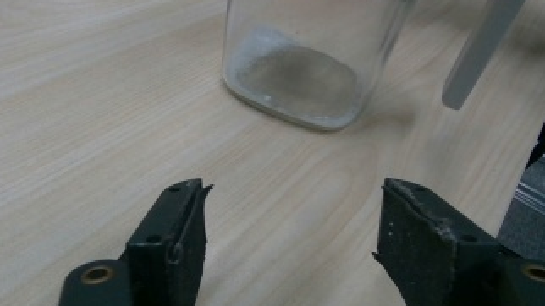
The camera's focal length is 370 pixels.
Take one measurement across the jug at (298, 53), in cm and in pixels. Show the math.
Actual size ≈ 7.1 cm
Endpoints: (225, 53), (388, 53)
Apparent size = 388 − 225 = 163 px
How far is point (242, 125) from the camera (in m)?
0.165
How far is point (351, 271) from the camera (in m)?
0.127
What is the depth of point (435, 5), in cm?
29.7
